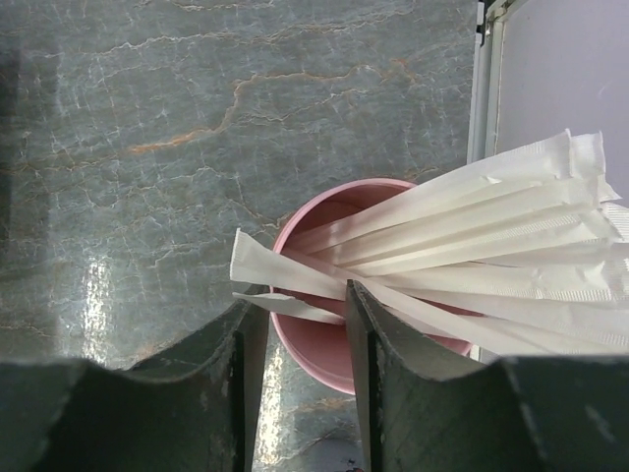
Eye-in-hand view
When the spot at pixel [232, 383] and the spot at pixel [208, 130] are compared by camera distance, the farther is the spot at pixel [208, 130].
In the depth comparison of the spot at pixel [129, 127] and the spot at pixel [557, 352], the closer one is the spot at pixel [557, 352].
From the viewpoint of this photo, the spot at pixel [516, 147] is 36.5 cm away.
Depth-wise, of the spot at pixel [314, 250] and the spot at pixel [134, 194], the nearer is the spot at pixel [314, 250].
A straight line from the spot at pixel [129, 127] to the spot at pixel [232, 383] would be 29.5 cm long.
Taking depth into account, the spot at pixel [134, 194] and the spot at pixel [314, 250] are 16.4 cm apart.
